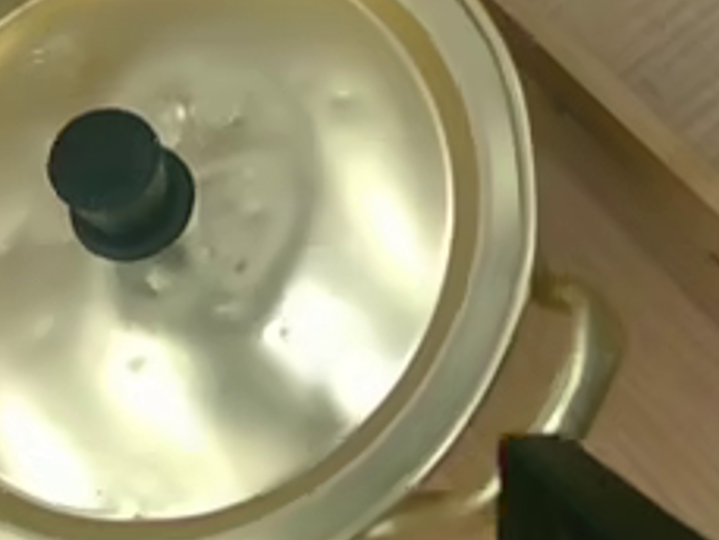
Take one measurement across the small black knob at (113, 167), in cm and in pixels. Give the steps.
Actual size ≈ 3.3 cm
Edges: (87, 114), (156, 251)
Apparent size = √((156 − 87)² + (251 − 114)²) = 153 px
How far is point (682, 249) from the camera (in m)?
0.313
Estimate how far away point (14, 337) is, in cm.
26.3
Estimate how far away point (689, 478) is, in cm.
29.3
